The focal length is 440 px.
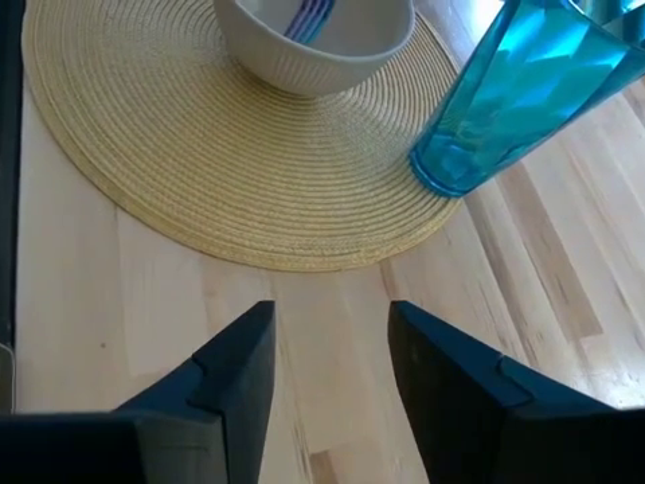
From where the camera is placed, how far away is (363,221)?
0.31 metres

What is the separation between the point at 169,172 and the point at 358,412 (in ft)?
0.61

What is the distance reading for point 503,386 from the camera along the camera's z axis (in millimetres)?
65

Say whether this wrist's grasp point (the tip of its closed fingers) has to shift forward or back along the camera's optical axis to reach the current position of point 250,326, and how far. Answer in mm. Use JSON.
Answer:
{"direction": "back", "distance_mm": 22}

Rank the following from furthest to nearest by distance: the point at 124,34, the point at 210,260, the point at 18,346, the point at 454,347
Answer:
the point at 124,34 → the point at 210,260 → the point at 18,346 → the point at 454,347

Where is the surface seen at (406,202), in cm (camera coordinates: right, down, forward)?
(6.3, -3.0, 33.6)

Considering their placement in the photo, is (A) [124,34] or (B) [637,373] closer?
(A) [124,34]

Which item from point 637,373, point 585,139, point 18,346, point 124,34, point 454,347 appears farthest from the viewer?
point 585,139

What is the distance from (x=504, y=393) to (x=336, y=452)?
0.20 m

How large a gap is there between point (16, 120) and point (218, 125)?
0.12 metres

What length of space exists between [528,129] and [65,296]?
11.13 inches

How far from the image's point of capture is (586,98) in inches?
9.40

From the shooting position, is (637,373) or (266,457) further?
(637,373)

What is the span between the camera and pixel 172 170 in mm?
274

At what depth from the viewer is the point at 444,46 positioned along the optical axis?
0.44 meters

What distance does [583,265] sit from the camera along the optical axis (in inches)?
15.07

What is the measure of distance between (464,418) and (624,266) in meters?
0.41

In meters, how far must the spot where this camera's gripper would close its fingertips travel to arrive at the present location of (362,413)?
0.17

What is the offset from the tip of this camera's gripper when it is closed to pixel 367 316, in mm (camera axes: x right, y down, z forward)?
(24, 29, 173)

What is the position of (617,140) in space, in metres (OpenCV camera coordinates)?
(0.322, -0.111, 0.493)

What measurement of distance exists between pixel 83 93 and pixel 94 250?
4.42 inches

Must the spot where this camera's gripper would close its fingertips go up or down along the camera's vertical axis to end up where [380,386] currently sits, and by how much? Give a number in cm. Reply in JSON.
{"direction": "down", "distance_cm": 6.9}

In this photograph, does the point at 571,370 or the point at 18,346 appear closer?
the point at 18,346

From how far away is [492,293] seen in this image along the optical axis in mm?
331

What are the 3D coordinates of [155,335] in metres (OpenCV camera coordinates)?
(-0.090, 0.050, 0.229)

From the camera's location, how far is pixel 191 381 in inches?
2.54

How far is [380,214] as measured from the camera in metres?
0.32
